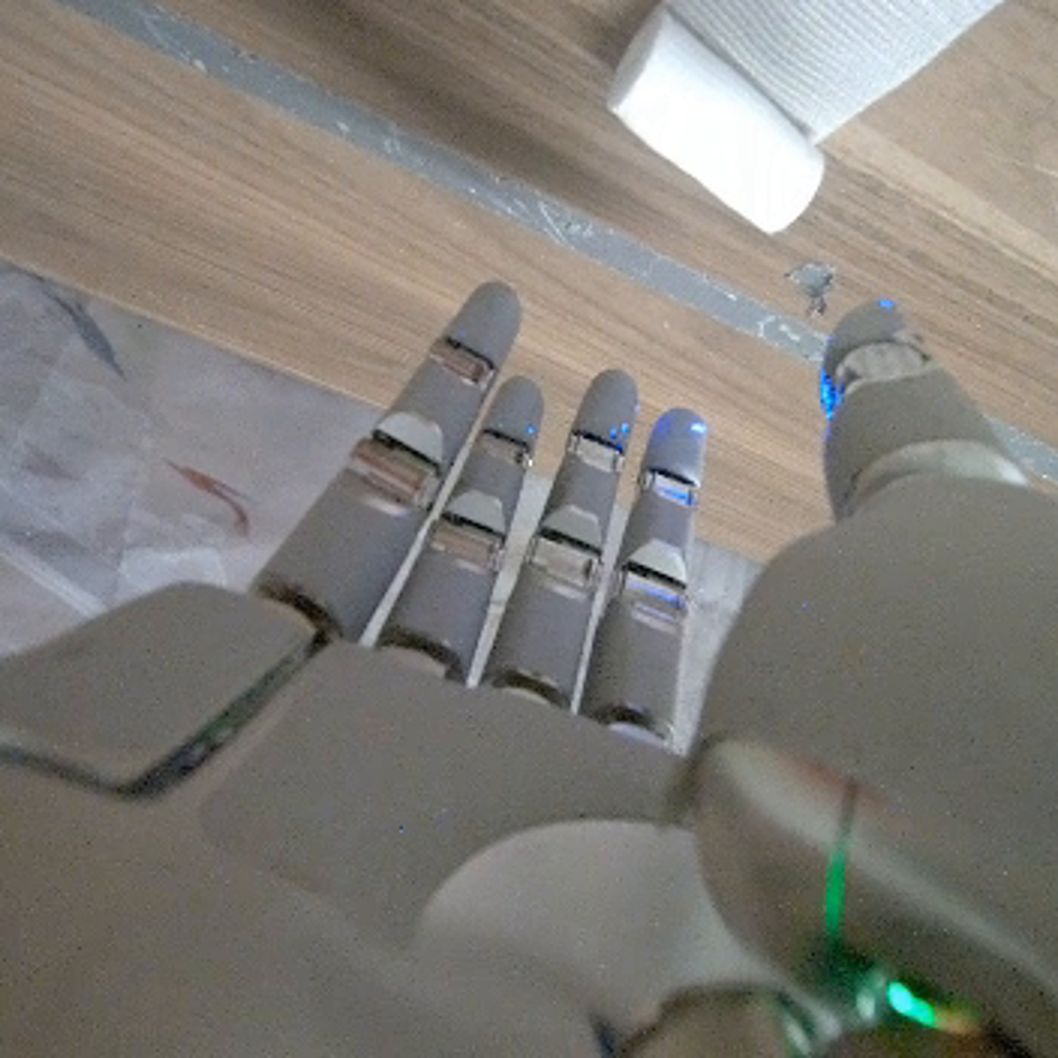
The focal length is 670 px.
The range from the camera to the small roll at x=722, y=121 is 15.8 centimetres.
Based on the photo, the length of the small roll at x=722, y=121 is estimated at 5.4 centimetres.
